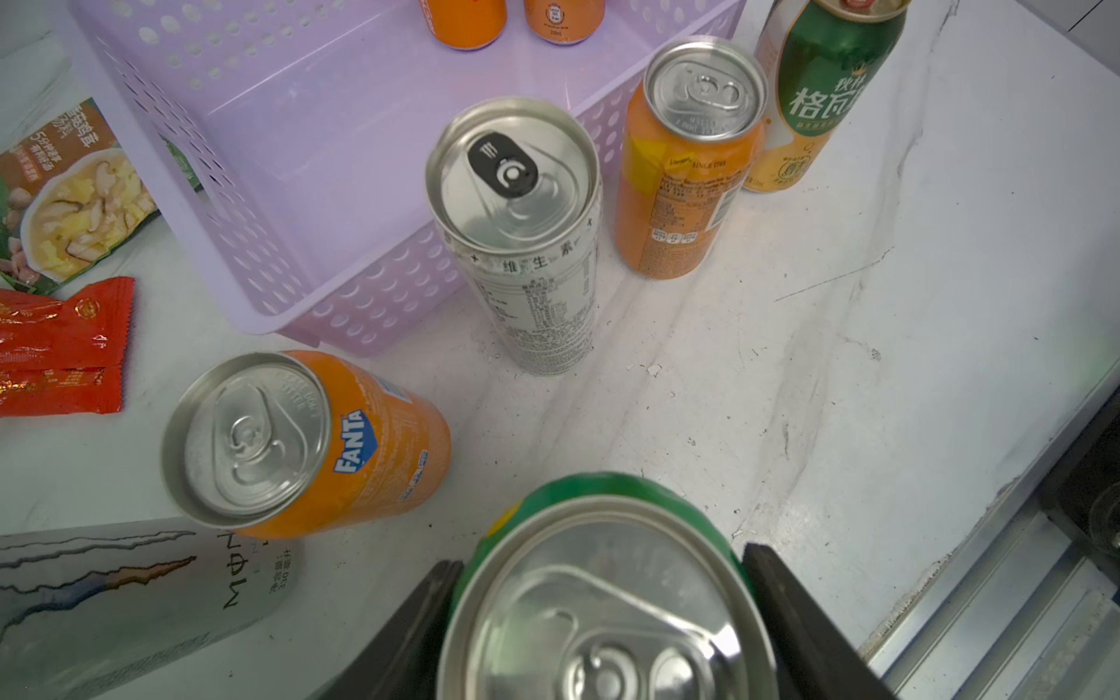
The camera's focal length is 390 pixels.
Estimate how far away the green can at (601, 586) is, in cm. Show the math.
Actual span ≈ 5.3 cm
Opposite edges: (457, 586), (746, 586)
Span in pixels = 746 - 457 = 289 px
Distance from the camera = focal length * actual span / span in pixels = 390 * 5.3 / 289 = 7.2 cm
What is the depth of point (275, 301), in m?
0.190
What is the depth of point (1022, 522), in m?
0.232
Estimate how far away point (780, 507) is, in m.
0.231
